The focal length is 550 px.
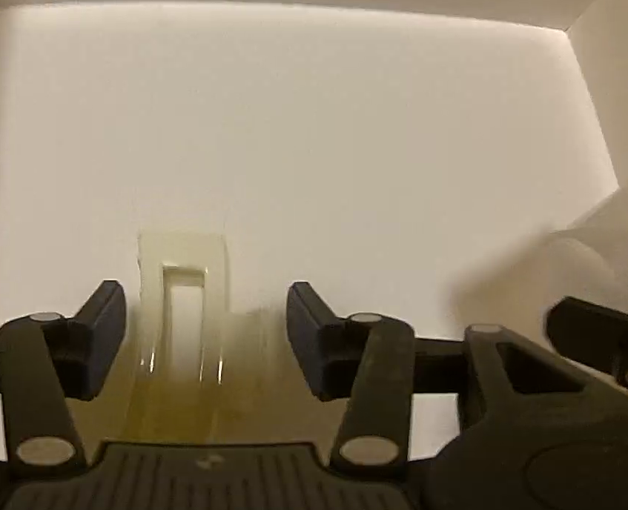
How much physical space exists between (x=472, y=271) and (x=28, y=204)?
193mm

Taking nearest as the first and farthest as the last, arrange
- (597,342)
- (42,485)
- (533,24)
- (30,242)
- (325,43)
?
(42,485), (597,342), (30,242), (325,43), (533,24)

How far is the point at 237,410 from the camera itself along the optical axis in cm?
20.3

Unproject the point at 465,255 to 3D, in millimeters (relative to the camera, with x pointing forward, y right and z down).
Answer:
(246, 69, 2)

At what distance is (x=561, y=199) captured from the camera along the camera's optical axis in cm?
27.0

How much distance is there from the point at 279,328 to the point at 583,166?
0.191 meters

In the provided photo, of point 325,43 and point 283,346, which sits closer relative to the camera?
point 283,346

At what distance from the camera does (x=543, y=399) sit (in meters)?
0.076

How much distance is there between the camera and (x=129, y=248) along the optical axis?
0.680ft

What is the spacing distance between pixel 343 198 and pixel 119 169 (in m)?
0.096

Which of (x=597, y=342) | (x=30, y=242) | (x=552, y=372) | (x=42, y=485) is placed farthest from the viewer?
(x=30, y=242)

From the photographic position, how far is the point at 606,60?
10.98 inches

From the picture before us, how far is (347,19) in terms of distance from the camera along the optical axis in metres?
0.262

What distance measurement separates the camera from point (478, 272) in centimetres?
24.5

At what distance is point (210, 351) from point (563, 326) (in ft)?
0.411

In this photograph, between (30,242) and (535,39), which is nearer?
(30,242)

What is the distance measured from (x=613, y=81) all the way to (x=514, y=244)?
0.122 m

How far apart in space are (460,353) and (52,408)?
2.83 inches

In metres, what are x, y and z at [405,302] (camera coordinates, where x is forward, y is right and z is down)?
(0.232, 0.039, 0.021)

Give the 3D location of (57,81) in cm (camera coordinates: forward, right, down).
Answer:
(21.5, -11.2, -7.5)

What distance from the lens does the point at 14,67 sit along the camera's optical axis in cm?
21.1

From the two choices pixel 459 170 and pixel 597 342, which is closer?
pixel 597 342

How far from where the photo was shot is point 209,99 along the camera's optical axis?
0.760ft
